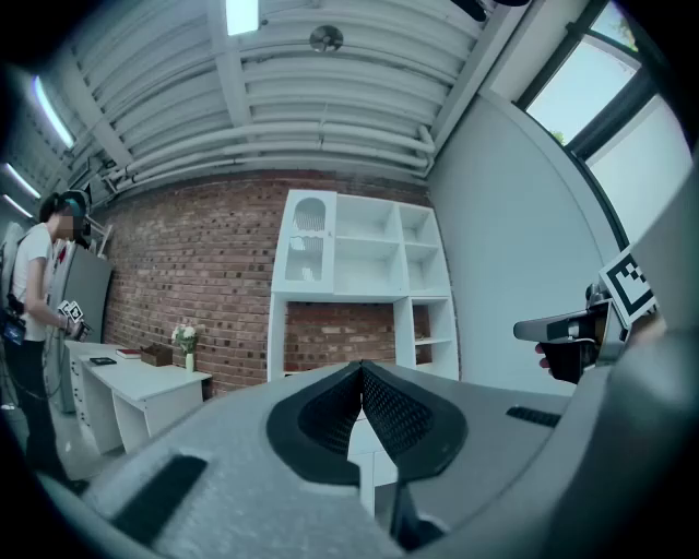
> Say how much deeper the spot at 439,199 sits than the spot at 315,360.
49.1 cm
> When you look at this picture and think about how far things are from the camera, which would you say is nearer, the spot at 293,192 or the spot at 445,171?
The spot at 293,192
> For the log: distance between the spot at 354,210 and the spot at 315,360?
101.3 cm
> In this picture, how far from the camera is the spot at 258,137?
111.6 cm
